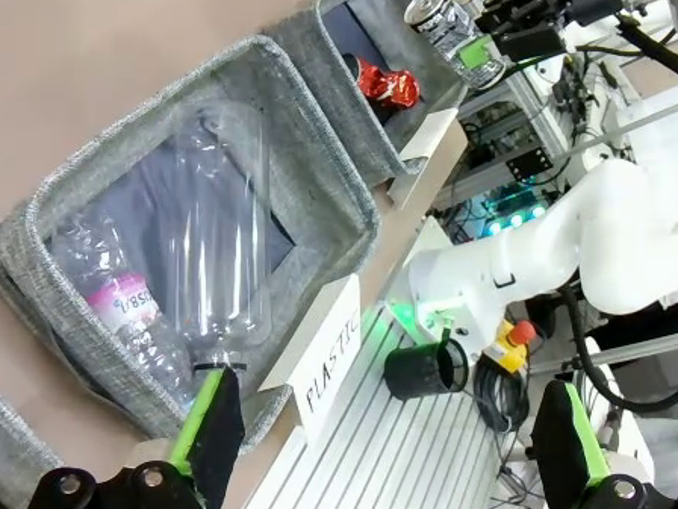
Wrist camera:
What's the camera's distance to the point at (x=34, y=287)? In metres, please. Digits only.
0.299
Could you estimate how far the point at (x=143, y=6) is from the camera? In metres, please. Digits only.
0.498
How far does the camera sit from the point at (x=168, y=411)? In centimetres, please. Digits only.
32.2
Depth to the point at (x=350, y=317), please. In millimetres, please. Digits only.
484
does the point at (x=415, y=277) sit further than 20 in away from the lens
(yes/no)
yes
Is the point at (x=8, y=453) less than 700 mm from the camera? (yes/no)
yes
